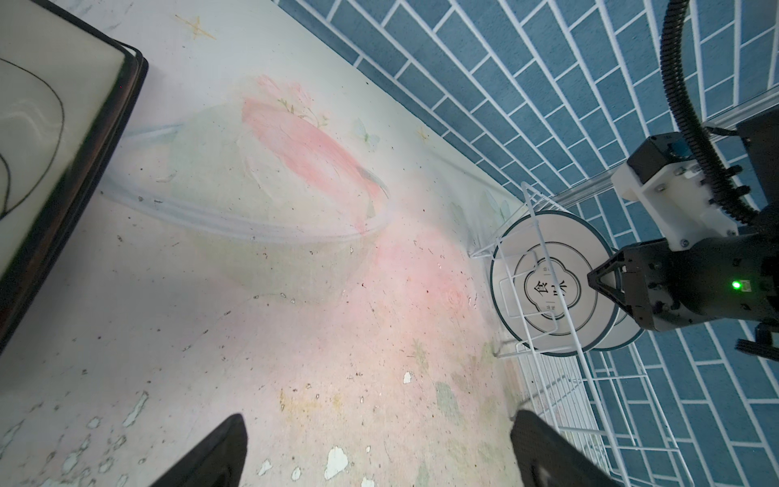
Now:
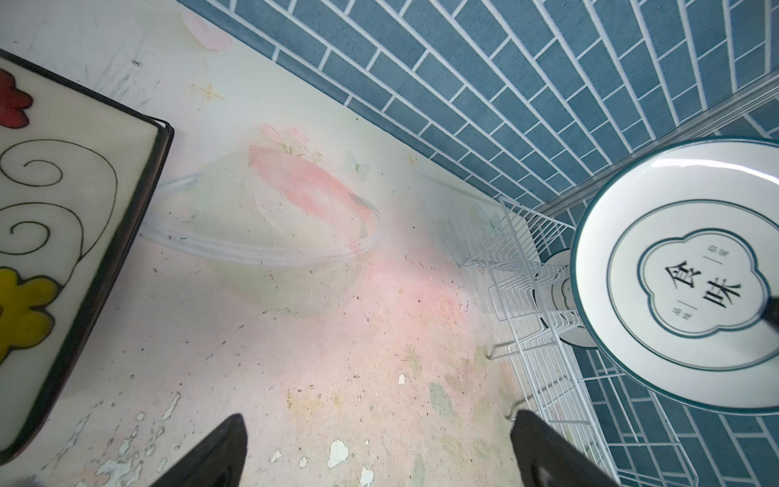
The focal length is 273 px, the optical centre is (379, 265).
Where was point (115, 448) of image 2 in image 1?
[58, 464]
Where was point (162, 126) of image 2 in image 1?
[131, 53]
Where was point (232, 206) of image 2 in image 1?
[221, 168]
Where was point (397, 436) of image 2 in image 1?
[401, 441]
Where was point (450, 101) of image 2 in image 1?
[471, 73]
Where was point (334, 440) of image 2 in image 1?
[333, 447]
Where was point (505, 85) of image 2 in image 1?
[533, 59]
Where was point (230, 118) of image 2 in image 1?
[221, 62]
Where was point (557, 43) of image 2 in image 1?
[597, 12]
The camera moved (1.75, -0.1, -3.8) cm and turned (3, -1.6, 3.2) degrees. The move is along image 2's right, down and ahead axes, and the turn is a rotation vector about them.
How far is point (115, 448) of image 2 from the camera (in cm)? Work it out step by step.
In image 1: (58, 464)
Lens distortion: small, but non-square pixels can throw off triangulation
Estimated depth ≈ 16.5 cm
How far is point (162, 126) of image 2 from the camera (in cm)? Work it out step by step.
In image 1: (131, 53)
Lens distortion: small, but non-square pixels can throw off triangulation
Estimated depth ≈ 22.1 cm
